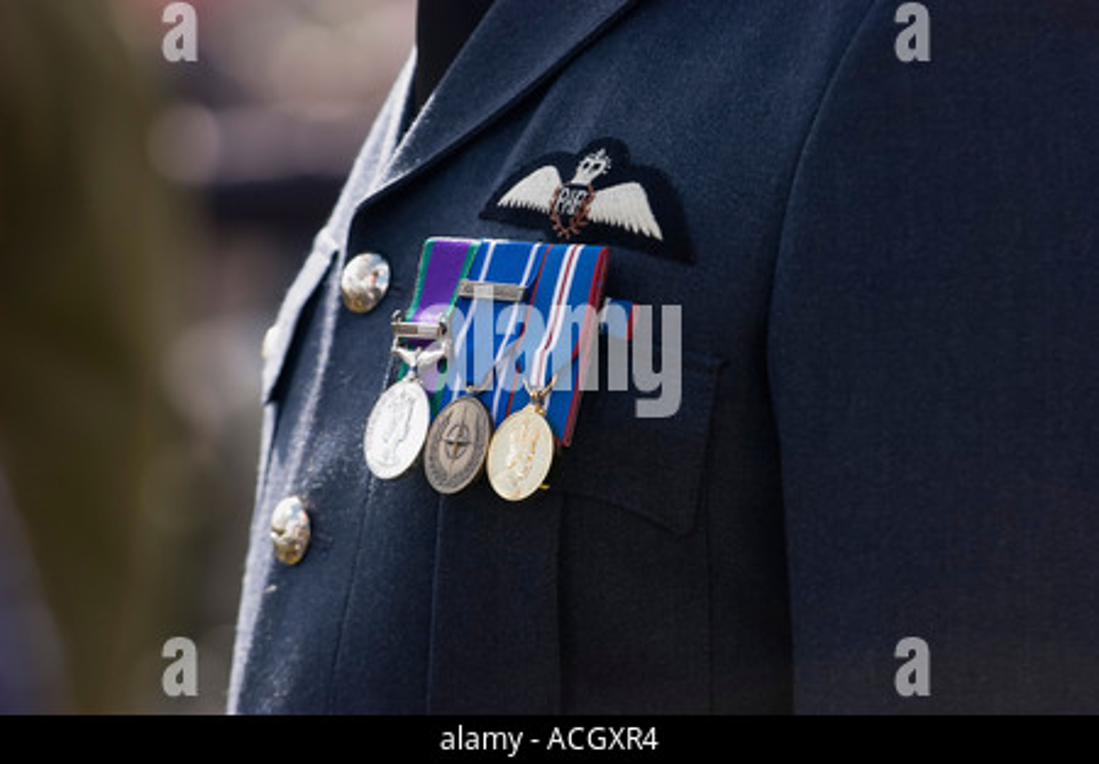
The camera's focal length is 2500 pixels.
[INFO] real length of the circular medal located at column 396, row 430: 3.6 cm.
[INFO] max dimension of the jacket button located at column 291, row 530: 2.5 cm.
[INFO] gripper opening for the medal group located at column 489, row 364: 9.2 cm.
